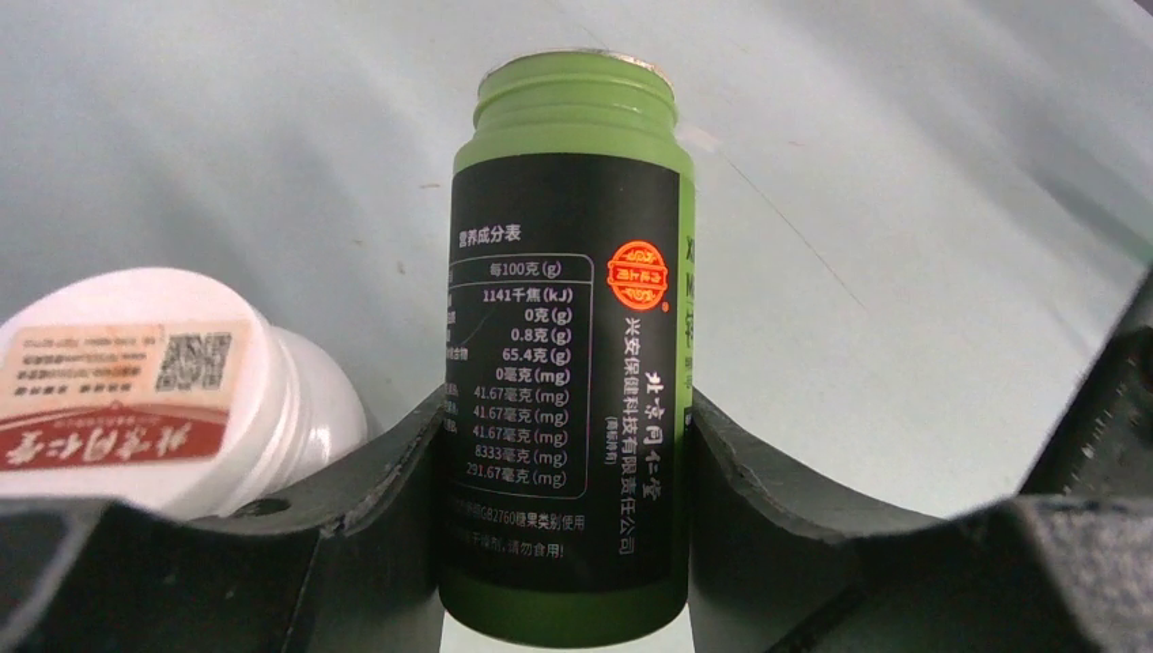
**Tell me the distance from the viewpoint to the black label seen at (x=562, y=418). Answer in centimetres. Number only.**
9.6

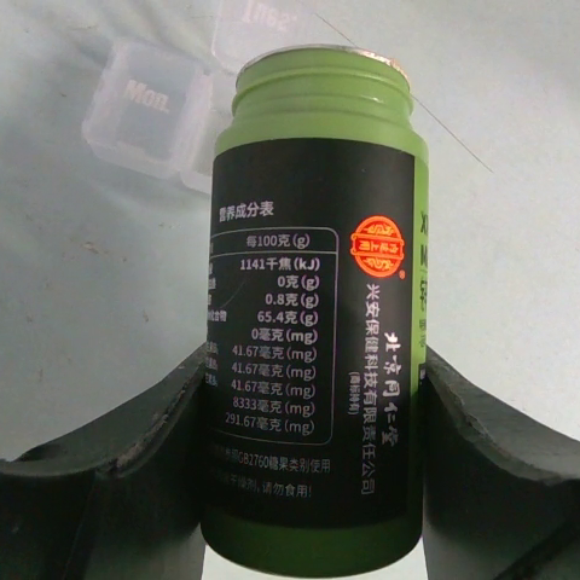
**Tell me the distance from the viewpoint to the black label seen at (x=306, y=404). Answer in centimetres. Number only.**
9.6

